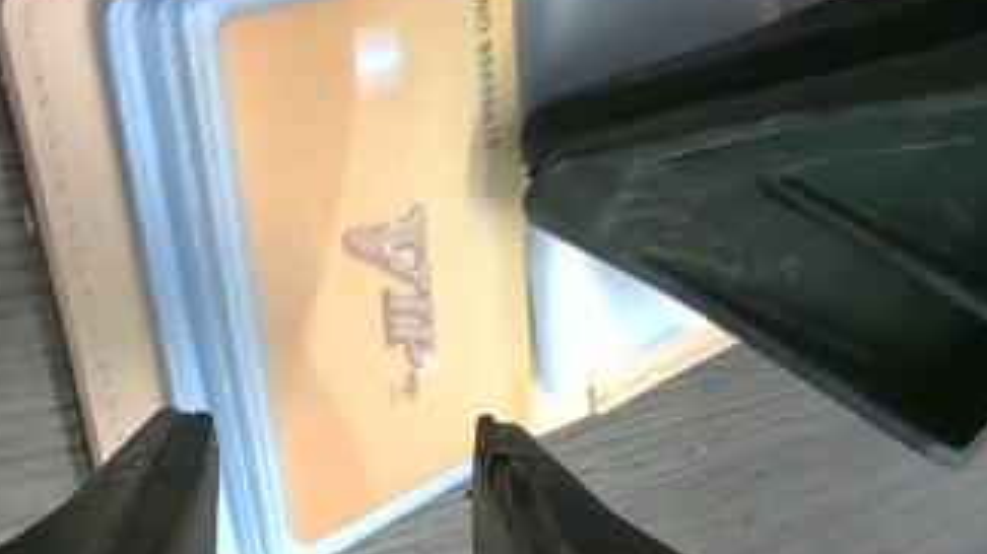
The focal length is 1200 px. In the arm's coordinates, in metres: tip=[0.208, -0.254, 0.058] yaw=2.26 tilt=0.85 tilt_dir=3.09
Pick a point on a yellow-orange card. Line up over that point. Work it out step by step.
Yellow-orange card: at (376, 95)
Going straight down, the gripper lands at: (184, 363)
Offset right in the picture ~ 0.033 m
Offset up in the picture ~ 0.038 m
Picture right, in the arm's axes = (cos(yaw), sin(yaw)) = (cos(2.26), sin(2.26)) = (-0.636, 0.772)
Picture up, in the arm's axes = (-sin(yaw), cos(yaw)) = (-0.772, -0.636)
Move = offset right * picture right + offset up * picture up = 0.033 * (-0.636, 0.772) + 0.038 * (-0.772, -0.636) = (-0.050, 0.001) m
Goal = tip + move = (0.208, -0.254) + (-0.050, 0.001) = (0.158, -0.253) m
Distance to move = sqrt((-0.050)**2 + 0.001**2) = 0.050 m
Lined up to begin with (within 0.02 m)? 0.050 >= 0.02, so no
